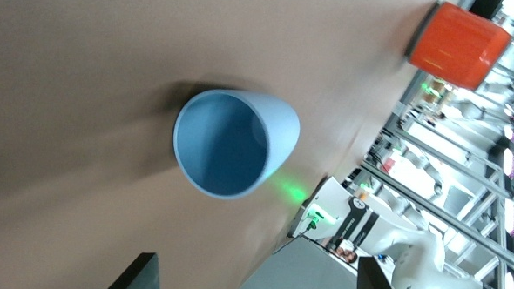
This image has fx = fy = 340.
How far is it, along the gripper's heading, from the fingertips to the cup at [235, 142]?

About 144 mm.

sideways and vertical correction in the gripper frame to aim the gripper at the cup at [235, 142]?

The gripper should go 29 mm left and 54 mm up.

